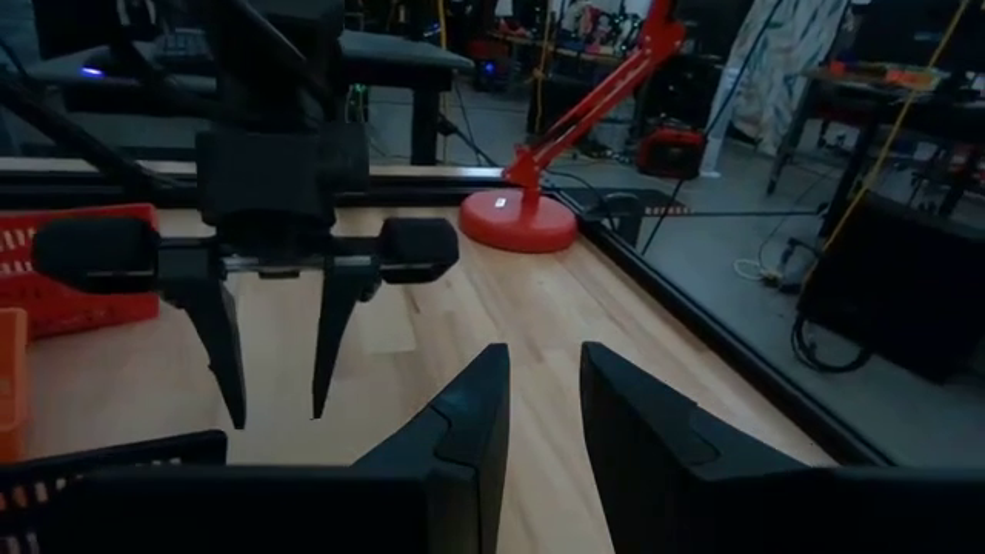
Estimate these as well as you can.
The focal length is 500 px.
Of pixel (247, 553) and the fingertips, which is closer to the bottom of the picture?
Pixel (247, 553)

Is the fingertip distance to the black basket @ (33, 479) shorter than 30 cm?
Yes

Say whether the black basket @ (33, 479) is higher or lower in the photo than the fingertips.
Lower

